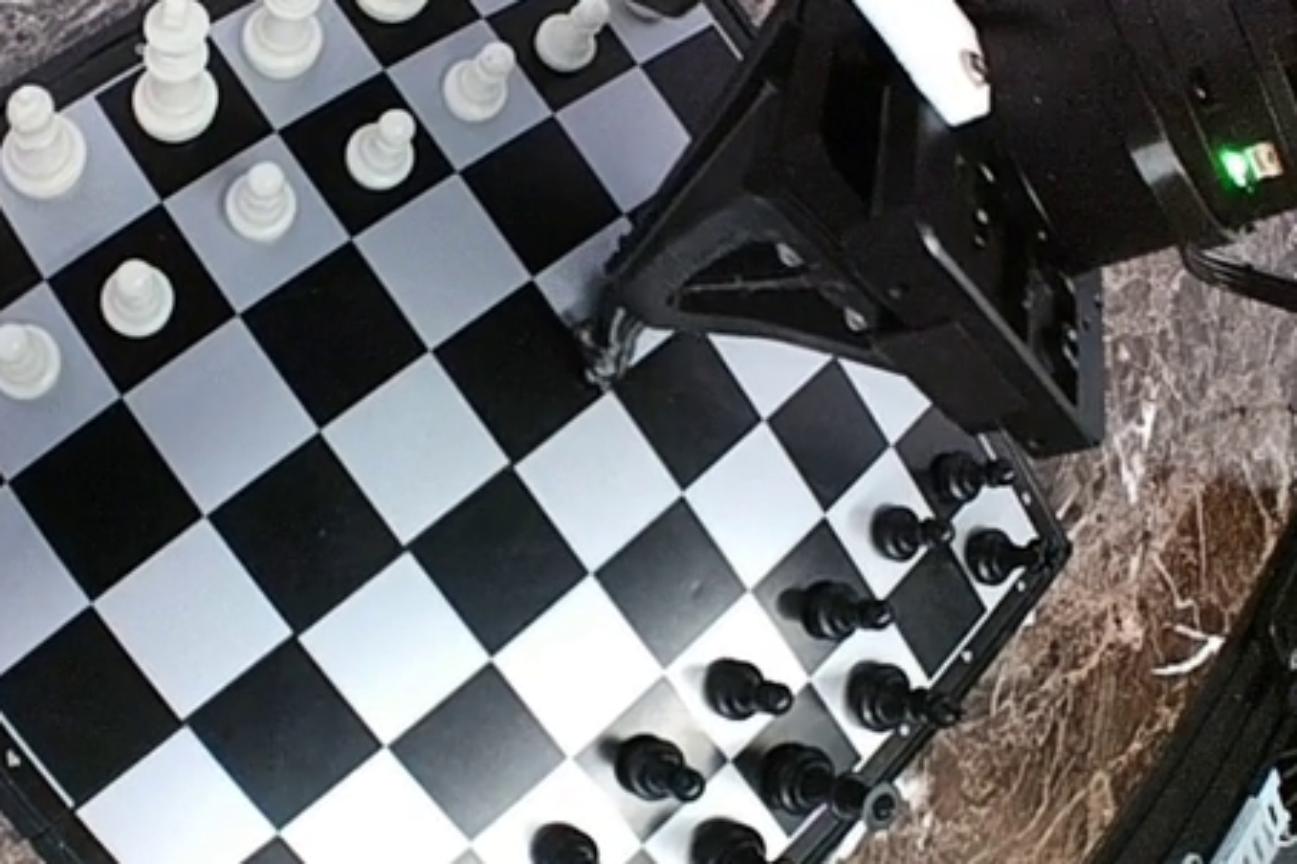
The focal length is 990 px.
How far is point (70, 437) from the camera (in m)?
0.192
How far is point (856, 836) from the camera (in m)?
0.271
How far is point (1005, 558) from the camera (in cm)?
26.9
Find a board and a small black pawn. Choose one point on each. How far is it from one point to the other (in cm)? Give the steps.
Board: at (294, 609), depth ≈ 20.6 cm
Small black pawn: at (652, 767), depth ≈ 22.5 cm
Difference in the image plane ≈ 9.0 cm
Depth difference = 22.5 - 20.6 = 1.9 cm
Straight-line distance = √(difference in the image plane² + depth difference²) = √(9.0² + 1.9²) = 9.2 cm
